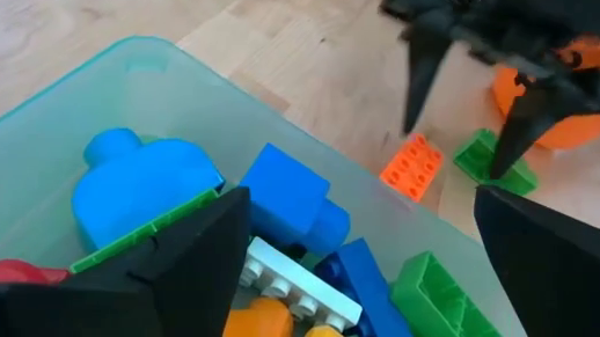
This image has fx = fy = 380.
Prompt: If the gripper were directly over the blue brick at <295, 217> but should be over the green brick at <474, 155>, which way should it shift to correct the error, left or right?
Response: right

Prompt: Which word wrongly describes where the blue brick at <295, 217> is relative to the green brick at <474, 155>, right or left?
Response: right

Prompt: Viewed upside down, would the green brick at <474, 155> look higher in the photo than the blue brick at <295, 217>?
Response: no

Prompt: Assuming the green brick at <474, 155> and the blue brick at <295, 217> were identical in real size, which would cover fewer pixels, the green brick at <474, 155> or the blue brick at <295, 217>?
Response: the green brick

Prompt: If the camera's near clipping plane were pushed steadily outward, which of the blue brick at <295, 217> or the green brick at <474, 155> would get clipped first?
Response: the blue brick

